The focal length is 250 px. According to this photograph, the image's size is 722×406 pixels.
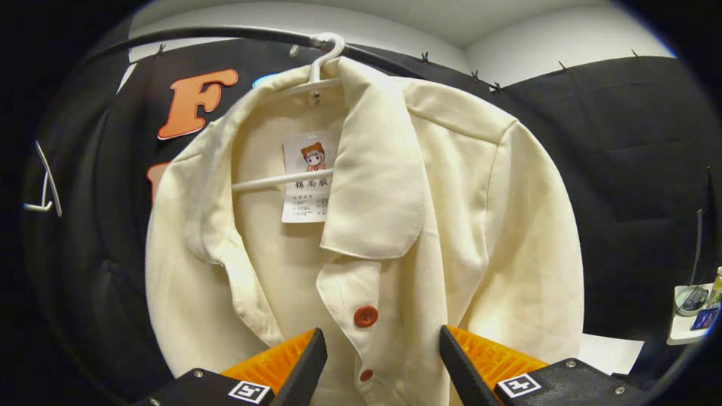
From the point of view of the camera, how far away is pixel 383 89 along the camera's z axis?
0.172 m

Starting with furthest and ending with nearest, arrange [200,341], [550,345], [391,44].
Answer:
[391,44] → [200,341] → [550,345]

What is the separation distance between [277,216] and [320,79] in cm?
16.1

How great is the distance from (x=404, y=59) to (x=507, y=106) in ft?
2.497

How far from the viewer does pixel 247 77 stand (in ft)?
2.591

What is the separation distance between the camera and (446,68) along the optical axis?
1183 mm

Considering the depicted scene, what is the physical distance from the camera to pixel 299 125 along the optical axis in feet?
0.731

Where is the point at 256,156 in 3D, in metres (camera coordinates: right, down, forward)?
(-0.101, -0.052, 0.215)

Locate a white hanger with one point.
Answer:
[314,73]

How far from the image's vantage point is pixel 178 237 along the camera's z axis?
0.611 ft

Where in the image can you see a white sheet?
[611,354]

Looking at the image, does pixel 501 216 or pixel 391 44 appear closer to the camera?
pixel 501 216

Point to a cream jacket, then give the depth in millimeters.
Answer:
[374, 245], 147 millimeters

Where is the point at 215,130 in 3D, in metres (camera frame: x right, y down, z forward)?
(-0.147, -0.085, 0.201)

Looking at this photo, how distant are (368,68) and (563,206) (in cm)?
21.8

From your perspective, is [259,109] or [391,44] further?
[391,44]

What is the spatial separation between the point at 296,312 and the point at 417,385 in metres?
0.125

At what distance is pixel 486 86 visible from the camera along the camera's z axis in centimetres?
131.1

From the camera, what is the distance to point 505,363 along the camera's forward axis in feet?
0.241

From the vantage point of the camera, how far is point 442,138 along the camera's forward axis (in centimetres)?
18.2
